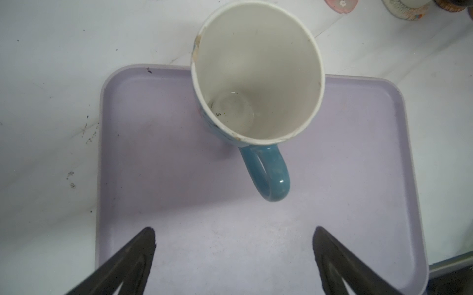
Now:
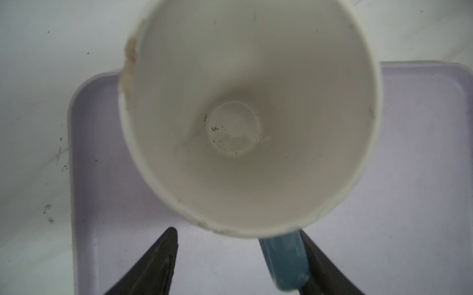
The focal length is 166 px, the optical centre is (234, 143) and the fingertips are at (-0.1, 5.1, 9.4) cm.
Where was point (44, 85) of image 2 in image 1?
[78, 71]
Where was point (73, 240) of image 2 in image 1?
[97, 198]
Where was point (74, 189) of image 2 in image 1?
[100, 157]
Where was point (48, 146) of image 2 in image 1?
[76, 121]
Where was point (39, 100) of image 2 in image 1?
[71, 83]
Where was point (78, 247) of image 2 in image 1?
[101, 205]
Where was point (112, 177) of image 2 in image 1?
[131, 149]
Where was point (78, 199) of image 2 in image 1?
[103, 165]
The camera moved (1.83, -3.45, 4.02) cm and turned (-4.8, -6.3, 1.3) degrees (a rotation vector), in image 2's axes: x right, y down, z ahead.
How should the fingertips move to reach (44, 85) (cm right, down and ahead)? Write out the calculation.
Match in image 1: (78, 71)
Lens distortion: small
Corrected for the turn = (78, 71) rotated by (4.8, 6.3, -1.3) degrees = (103, 65)
Disparity in x = 103 − 44 = 59 px
Pixels from centre = 103 − 234 = -131 px
Depth = (focal length × move right − pixels from centre × move ahead) ÷ disparity = (166 × 1.83 − (-131) × 4.02) ÷ 59 = (303.78 − (-526.62)) ÷ 59 = 830.4 ÷ 59 = 14.1 cm
Right of the camera ≈ -16.2 cm
Down from the camera ≈ -4.6 cm
Offset = (right, down, depth) − fingertips = (-16.2, -4.6, 14.1) − (-0.1, 5.1, 9.4) = (-16.1, -9.7, 4.7) cm
If I closed now, would that point be between the fingertips? no
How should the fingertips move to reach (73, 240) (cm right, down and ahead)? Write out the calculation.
Match in image 1: (97, 198)
Lens distortion: small
Corrected for the turn = (97, 198) rotated by (4.8, 6.3, -1.3) degrees = (129, 182)
Disparity in y = 182 − 240 = -58 px
Pixels from centre = 182 − 143 = 39 px
Depth = (focal length × move down − pixels from centre × move ahead) ÷ disparity = (166 × (-3.45) − 39 × 4.02) ÷ (-58) = (-572.7 − 156.78) ÷ (-58) = -729.48 ÷ (-58) = 12.6 cm
Right of the camera ≈ -12.2 cm
Down from the camera ≈ 6.9 cm
Offset = (right, down, depth) − fingertips = (-12.2, 6.9, 12.6) − (-0.1, 5.1, 9.4) = (-12.1, 1.8, 3.2) cm
If I closed now, would that point be between the fingertips? no
